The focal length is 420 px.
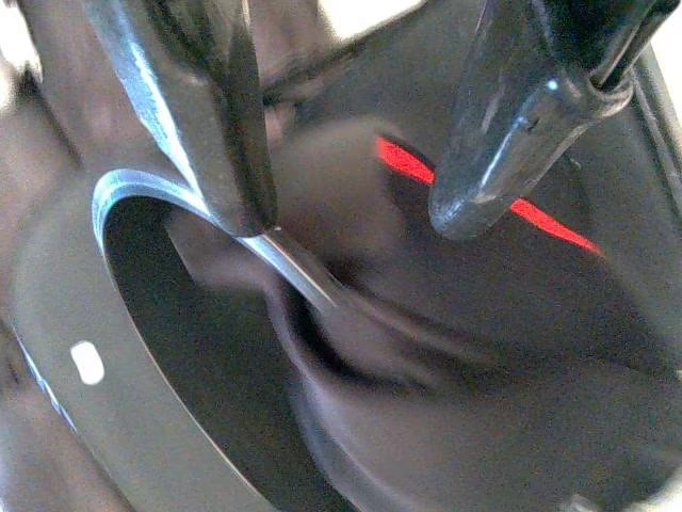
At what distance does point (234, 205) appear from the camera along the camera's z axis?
8.1cm

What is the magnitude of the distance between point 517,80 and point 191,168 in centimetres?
5.3

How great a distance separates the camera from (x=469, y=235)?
0.10 metres

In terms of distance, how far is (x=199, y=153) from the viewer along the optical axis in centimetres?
6.5

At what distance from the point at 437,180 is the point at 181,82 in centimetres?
6.1

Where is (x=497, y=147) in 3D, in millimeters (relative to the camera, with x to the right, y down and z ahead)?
(26, -19, 70)

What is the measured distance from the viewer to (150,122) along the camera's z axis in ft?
0.21

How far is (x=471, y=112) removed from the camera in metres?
0.08

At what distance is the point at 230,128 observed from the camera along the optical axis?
6.3 cm

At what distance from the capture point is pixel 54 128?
2.737ft

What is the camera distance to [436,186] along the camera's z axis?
9.9 cm

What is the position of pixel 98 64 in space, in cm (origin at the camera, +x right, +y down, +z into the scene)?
(-41.1, -33.4, 71.3)

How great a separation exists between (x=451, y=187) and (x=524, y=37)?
35 mm

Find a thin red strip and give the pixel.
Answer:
(533,213)
